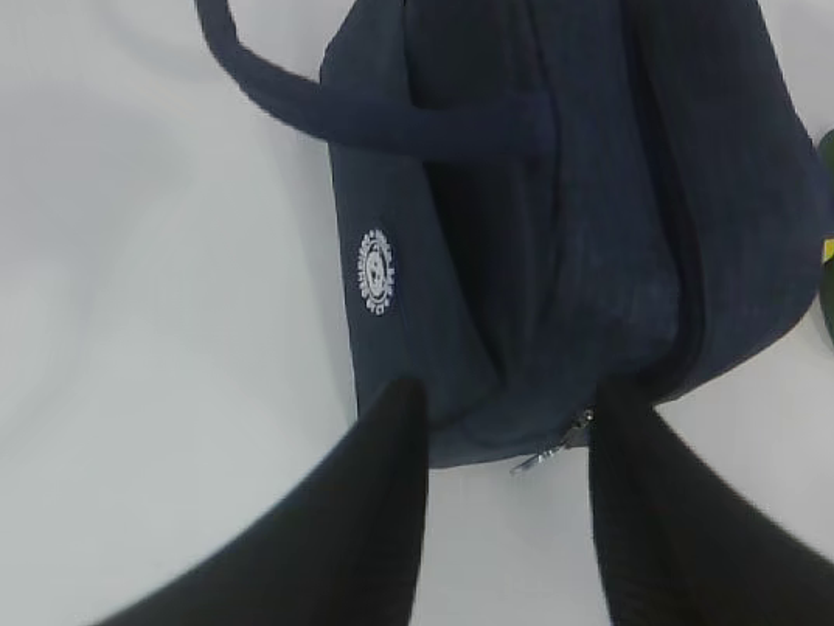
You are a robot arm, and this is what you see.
[INFO] the bag at pixel (584, 196)/the white round logo closer to jaws: bag
